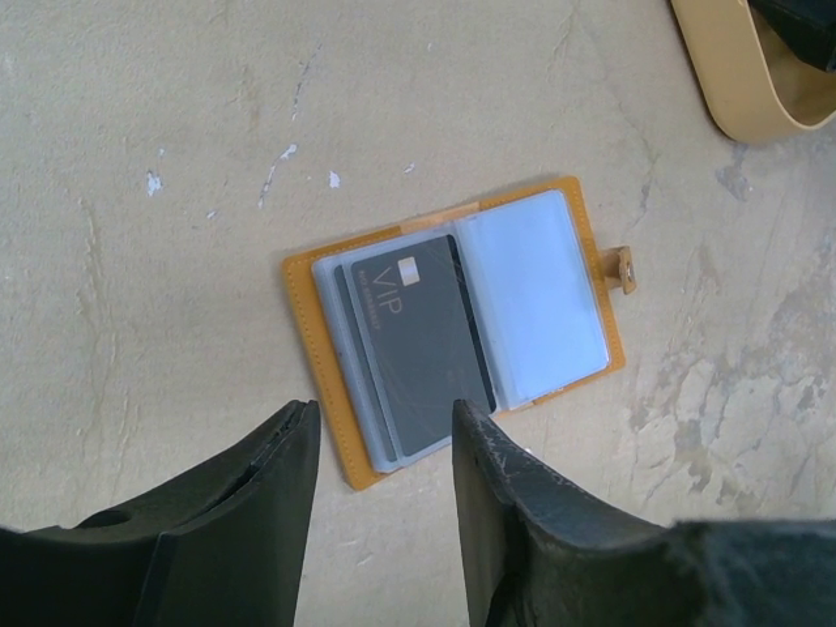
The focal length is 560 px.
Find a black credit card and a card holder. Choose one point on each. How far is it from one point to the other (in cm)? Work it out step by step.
Black credit card: at (414, 312), depth: about 24.0 cm
Card holder: at (510, 244), depth: about 26.5 cm
Gap across the image: about 5.5 cm
Depth gap = 26.5 - 24.0 = 2.5 cm
Distance = sqrt(gap across the image^2 + depth gap^2) = sqrt(5.5^2 + 2.5^2) = 6.0 cm
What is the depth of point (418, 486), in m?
0.258
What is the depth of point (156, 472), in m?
0.209
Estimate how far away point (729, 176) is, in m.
0.357
